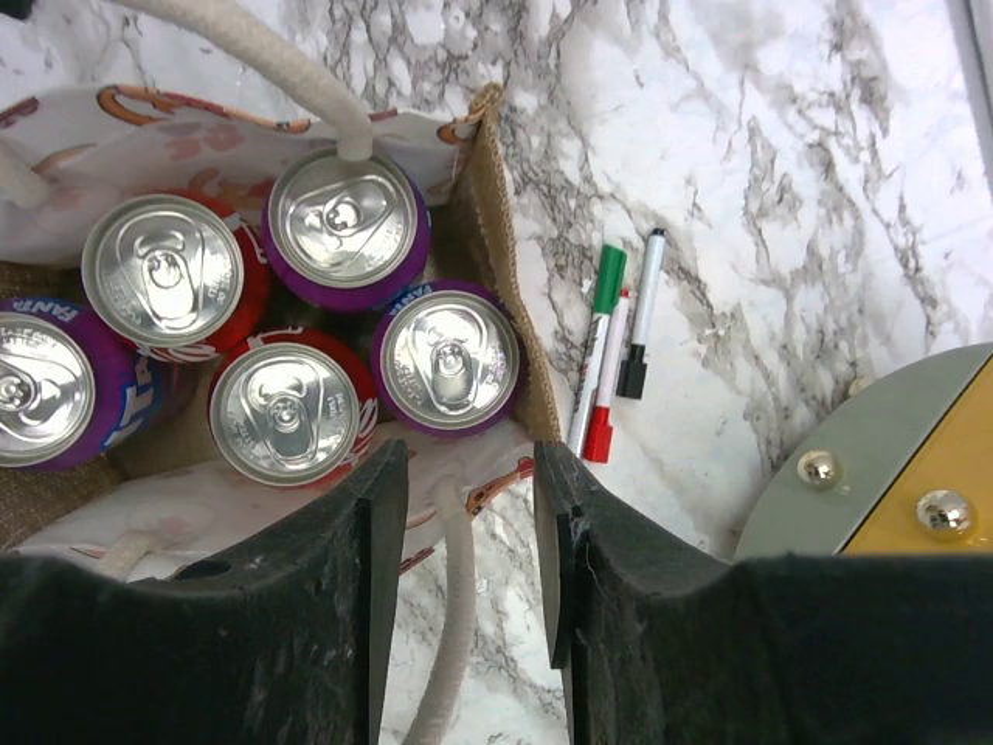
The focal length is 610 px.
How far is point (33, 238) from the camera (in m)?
0.22
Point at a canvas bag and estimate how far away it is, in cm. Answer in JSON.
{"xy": [132, 140], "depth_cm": 20.2}
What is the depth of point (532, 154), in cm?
35.5
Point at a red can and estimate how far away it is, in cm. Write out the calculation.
Location: (177, 278)
Opposite edges: (119, 332), (238, 214)
Size in pixels = √((238 − 119)² + (332 − 214)²) = 168 px
Real size ≈ 5.9 cm
Depth = focal length × real size ÷ size in pixels = 610 × 5.9 ÷ 168 = 21.4 cm
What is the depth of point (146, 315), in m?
0.21
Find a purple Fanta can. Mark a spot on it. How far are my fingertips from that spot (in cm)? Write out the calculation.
Where the fingertips would meet: at (471, 450), depth ≈ 14.9 cm
Purple Fanta can: at (346, 225), depth ≈ 22.7 cm
Ahead = object depth − fingertip depth = 22.7 − 14.9 = 7.8 cm
Right of the fingertips ≈ -5.0 cm
Down from the fingertips ≈ -7.4 cm
Straight-line distance = √(ahead² + right² + down²) = √(7.8² + (-5.0)² + (-7.4)²) = 11.9 cm
